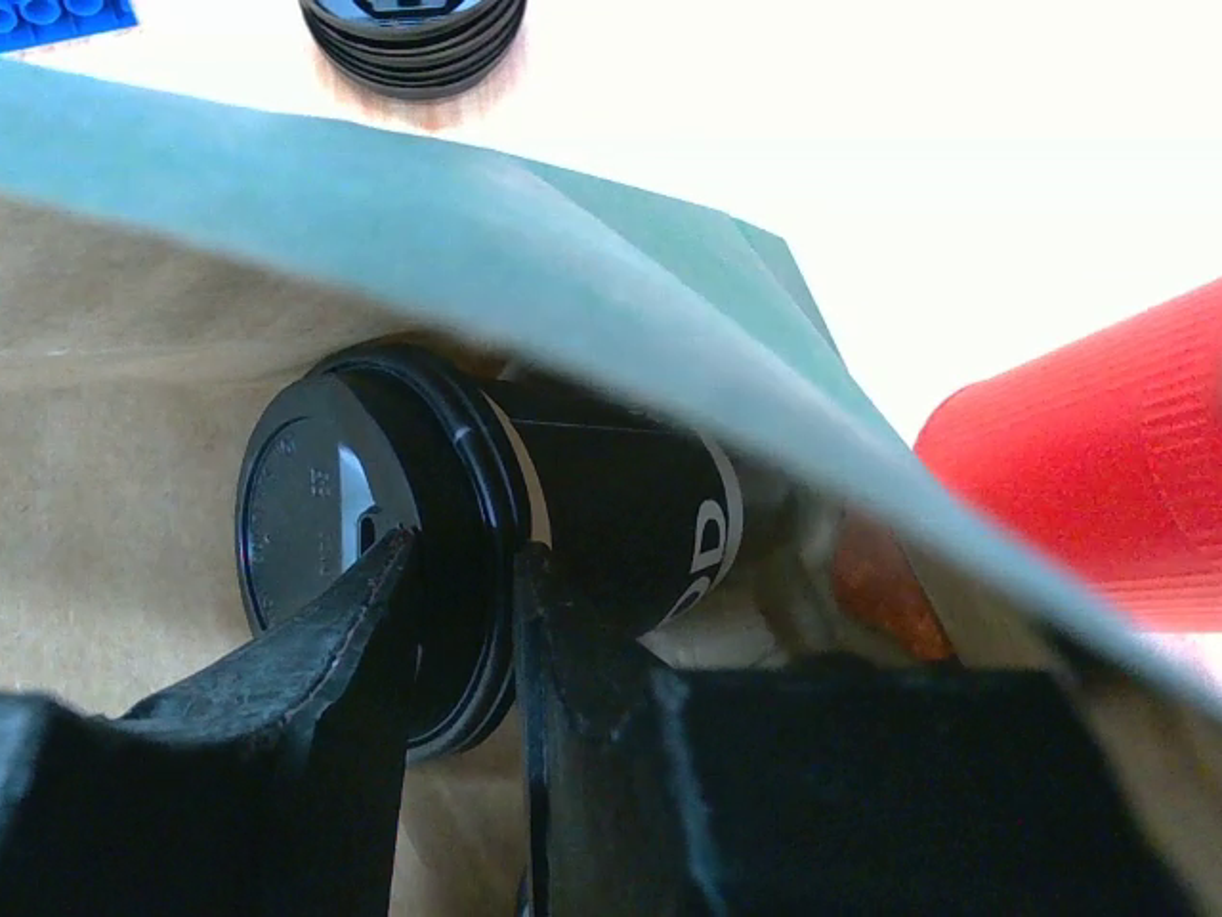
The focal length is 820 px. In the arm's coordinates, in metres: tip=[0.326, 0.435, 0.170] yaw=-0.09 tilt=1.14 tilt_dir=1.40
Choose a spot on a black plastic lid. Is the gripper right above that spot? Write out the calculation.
Black plastic lid: pixel (413, 48)
Going straight down, the gripper lands at: (465, 552)
Error right in the picture ≈ -0.008 m
Error up in the picture ≈ 0.203 m
Picture right, in the arm's axes = (cos(yaw), sin(yaw)) = (cos(-0.09), sin(-0.09)) = (0.996, -0.090)
Picture up, in the arm's axes = (-sin(yaw), cos(yaw)) = (0.090, 0.996)
Move = error right × picture right + error up × picture up = -0.008 × (0.996, -0.090) + 0.203 × (0.090, 0.996) = (0.010, 0.203) m
Goal = tip + move = (0.326, 0.435) + (0.010, 0.203) = (0.336, 0.638) m
Length of the move = √(0.010² + 0.203²) = 0.203 m
Lined up (within 0.02 m)? 0.203 ≥ 0.02, so no
